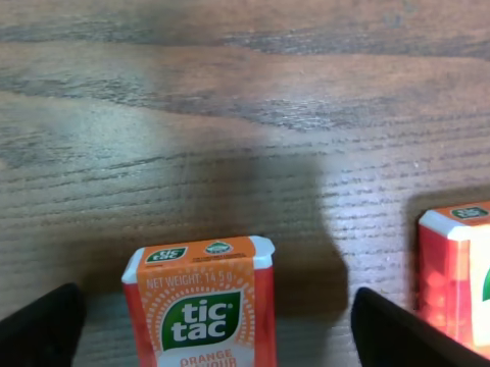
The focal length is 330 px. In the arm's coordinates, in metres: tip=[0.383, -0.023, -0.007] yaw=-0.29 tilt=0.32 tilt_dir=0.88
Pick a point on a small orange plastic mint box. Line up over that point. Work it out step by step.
Small orange plastic mint box: pixel (200, 300)
Spot straight below the gripper: (211, 306)
Offset right in the image ≈ -0.004 m
Offset up in the image ≈ 0.008 m
Image right, in the arm's axes = (cos(yaw), sin(yaw)) = (cos(-0.29), sin(-0.29)) = (0.958, -0.286)
Image up, in the arm's axes = (-sin(yaw), cos(yaw)) = (0.286, 0.958)
Move = offset right · image right + offset up · image up = -0.004 · (0.958, -0.286) + 0.008 · (0.286, 0.958) = (-0.002, 0.009) m
Target = tip + move = (0.383, -0.023) + (-0.002, 0.009) = (0.381, -0.014) m
Length of the move = √((-0.002)² + 0.009²) = 0.009 m
Lined up to begin with (within 0.02 m)? 0.009 < 0.02, so yes
